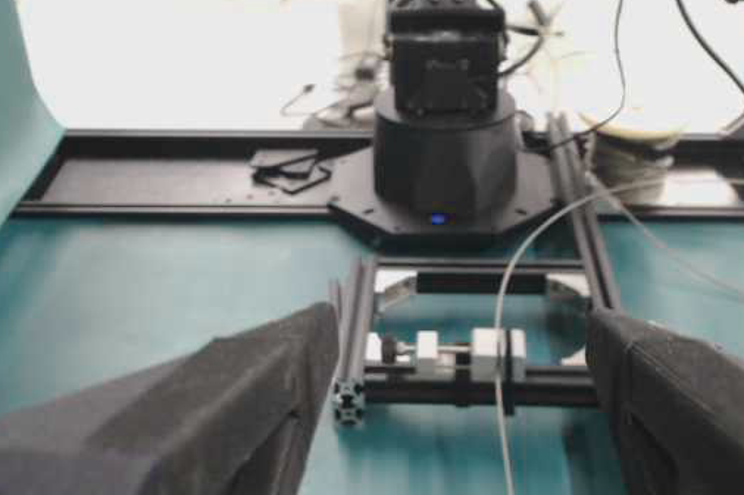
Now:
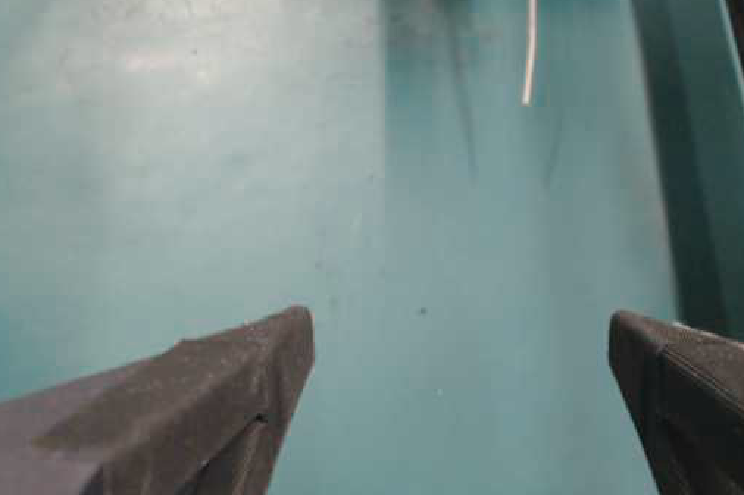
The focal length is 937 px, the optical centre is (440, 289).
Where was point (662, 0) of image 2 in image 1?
[592, 490]
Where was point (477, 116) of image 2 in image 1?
out of view
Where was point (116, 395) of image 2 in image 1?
on the gripper
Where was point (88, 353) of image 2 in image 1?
out of view
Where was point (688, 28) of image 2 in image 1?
out of view
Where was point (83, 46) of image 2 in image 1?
out of view
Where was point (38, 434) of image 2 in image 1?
on the gripper
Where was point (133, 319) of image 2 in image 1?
out of view
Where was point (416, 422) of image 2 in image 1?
out of view
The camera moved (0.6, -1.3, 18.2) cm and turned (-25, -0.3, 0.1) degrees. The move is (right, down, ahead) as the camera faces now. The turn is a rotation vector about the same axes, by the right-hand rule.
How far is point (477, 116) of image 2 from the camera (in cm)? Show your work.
In image 1: out of view, so can't triangulate
Depth by eye ~ 31.0 cm
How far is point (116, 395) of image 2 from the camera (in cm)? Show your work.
In image 1: it moves with the camera, so can't triangulate
Depth by eye ~ 11.5 cm
